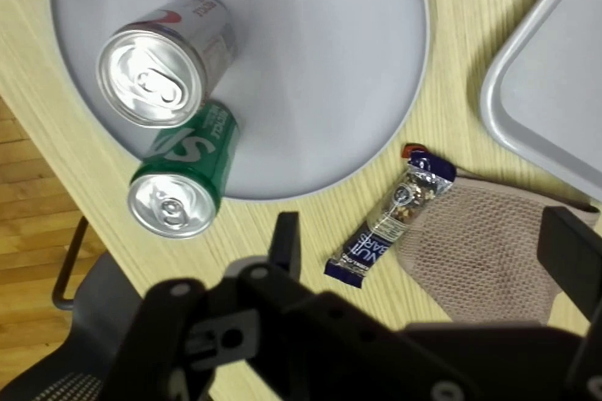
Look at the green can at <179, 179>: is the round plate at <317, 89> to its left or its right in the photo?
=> Right
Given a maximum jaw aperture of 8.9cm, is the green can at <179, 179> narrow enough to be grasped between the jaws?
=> Yes
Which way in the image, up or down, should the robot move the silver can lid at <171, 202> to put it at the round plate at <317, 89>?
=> Up
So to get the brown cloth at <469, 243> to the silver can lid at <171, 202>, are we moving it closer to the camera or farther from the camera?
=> Closer
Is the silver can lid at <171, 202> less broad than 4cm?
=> No
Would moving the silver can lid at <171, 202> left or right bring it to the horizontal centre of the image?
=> Right
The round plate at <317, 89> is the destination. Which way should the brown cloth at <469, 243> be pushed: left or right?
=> Left
